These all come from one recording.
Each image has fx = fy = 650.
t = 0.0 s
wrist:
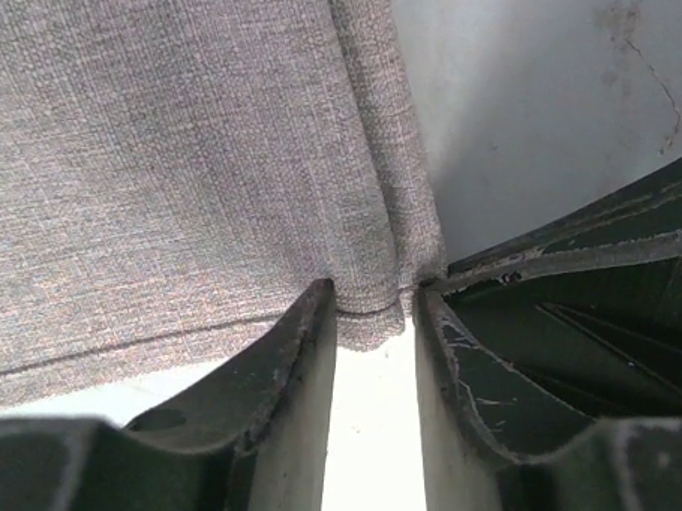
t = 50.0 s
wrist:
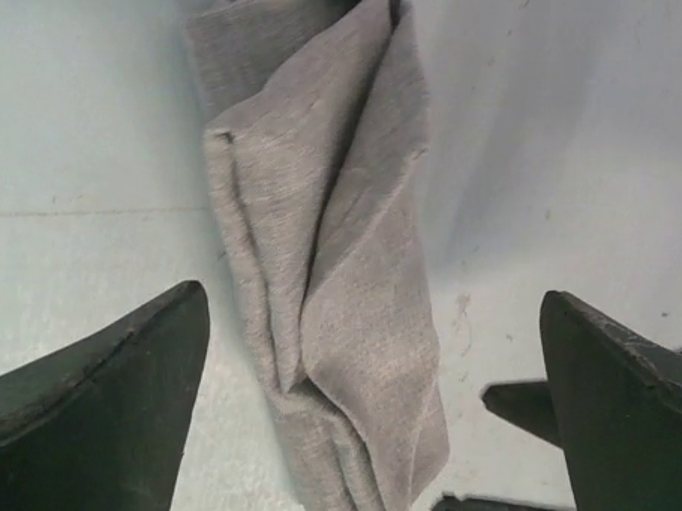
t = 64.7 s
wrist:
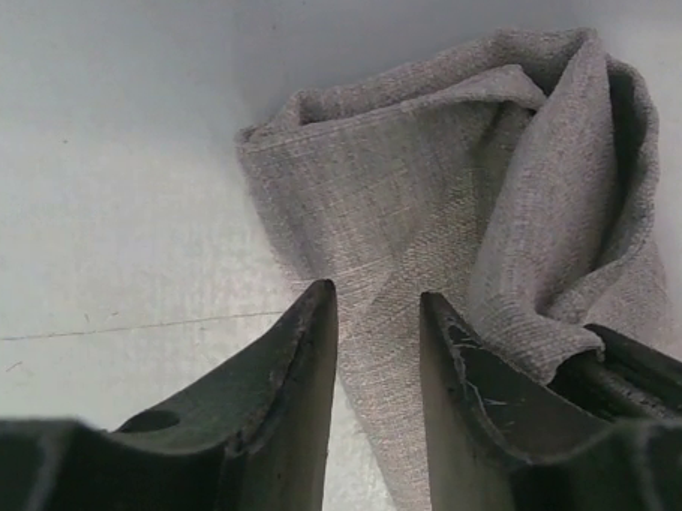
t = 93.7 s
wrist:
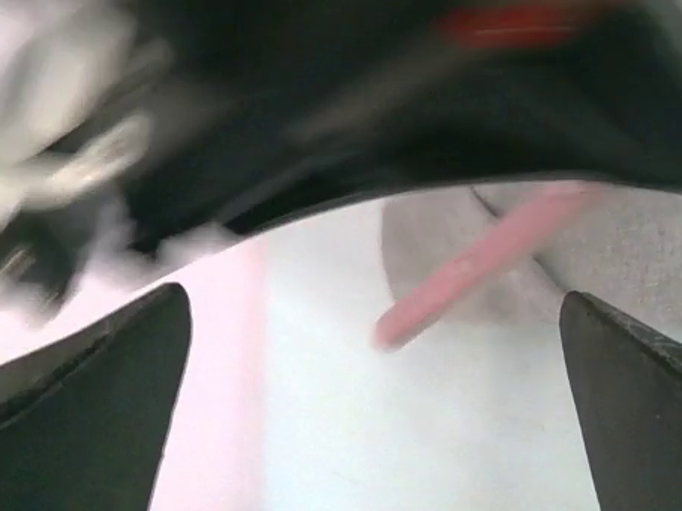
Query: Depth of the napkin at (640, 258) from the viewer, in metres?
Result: about 0.274 metres
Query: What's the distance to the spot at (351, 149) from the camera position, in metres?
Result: about 0.108 metres
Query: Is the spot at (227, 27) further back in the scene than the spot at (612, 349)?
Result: nope
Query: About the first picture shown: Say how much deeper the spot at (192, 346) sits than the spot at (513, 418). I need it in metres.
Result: about 0.090 metres
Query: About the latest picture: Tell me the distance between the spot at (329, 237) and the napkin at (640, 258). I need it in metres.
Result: about 0.358 metres
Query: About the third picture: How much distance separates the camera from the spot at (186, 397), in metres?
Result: about 0.087 metres
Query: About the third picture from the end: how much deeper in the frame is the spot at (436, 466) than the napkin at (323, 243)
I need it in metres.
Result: about 0.128 metres
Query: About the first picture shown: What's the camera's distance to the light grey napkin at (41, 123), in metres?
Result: about 0.136 metres
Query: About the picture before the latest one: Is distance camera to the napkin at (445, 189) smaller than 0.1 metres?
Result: nope
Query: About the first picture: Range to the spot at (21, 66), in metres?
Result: about 0.130 metres
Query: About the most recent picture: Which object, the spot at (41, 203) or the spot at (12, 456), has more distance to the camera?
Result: the spot at (41, 203)
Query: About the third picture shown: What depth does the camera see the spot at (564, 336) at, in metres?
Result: about 0.106 metres
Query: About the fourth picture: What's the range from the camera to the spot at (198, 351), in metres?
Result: about 0.750 metres
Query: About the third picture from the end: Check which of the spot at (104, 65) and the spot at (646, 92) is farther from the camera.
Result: the spot at (646, 92)
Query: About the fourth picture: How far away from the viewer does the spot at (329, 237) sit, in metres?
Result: about 0.603 metres
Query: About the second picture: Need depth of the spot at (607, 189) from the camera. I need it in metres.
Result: about 0.380 metres
